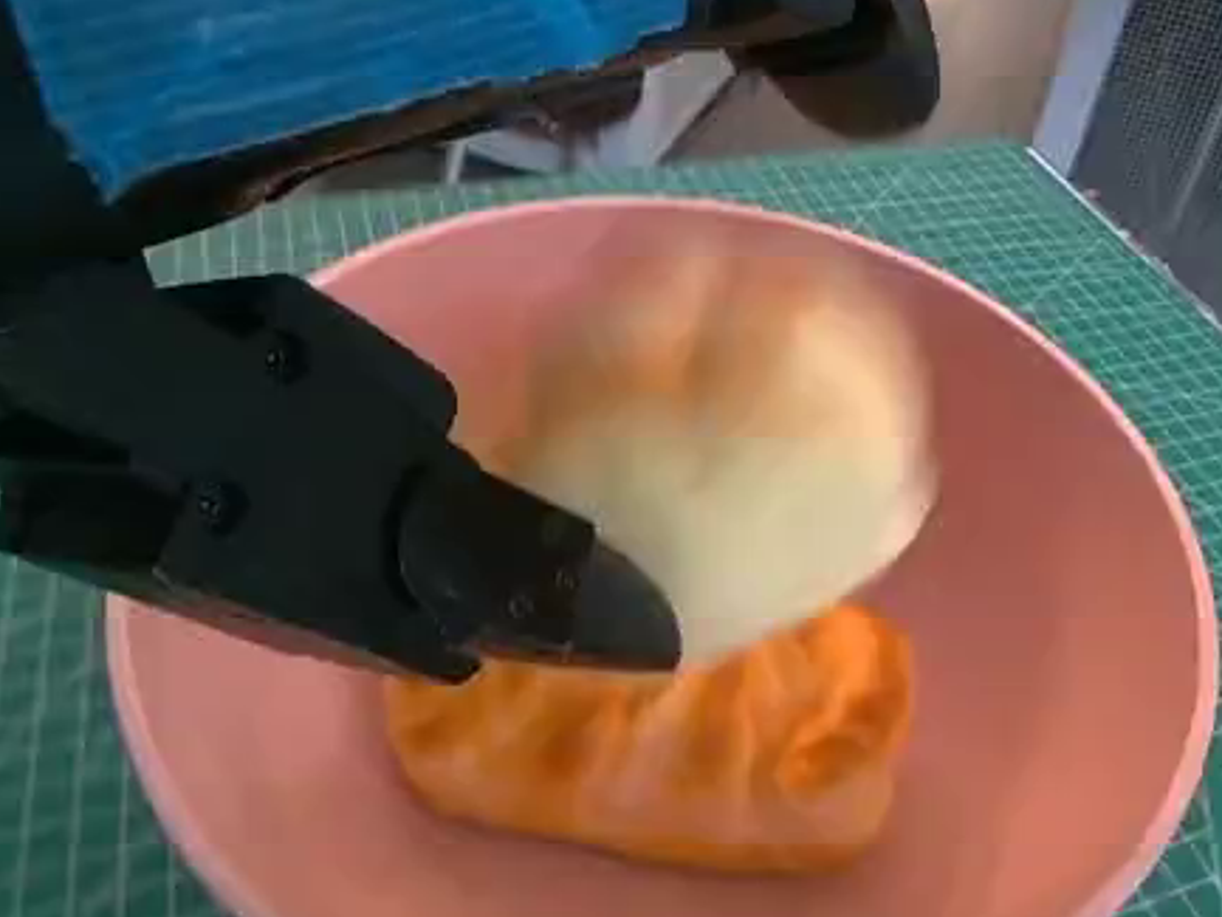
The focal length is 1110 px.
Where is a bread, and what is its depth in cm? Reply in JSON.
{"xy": [752, 763], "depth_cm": 21.2}
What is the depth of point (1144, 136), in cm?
125.2
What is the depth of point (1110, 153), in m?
1.271
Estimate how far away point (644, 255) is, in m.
0.283
